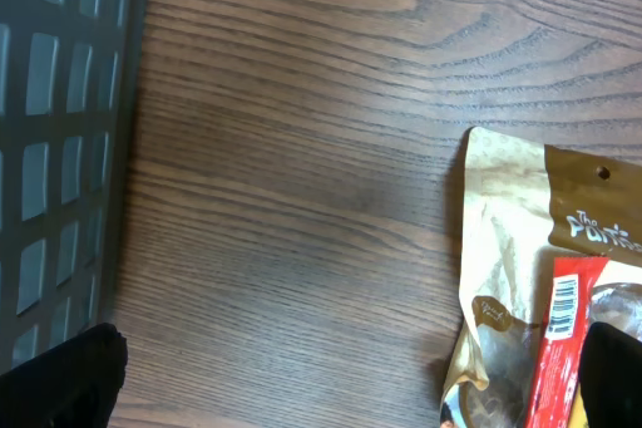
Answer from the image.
Q: Would pulling the grey basket at column 39, row 32 to the left bring it closer to the centre of the photo?
A: No
Q: If the camera pans steadily, which direction, left or right, makes the white barcode at column 566, row 284 drop out of view soonest?
A: Left
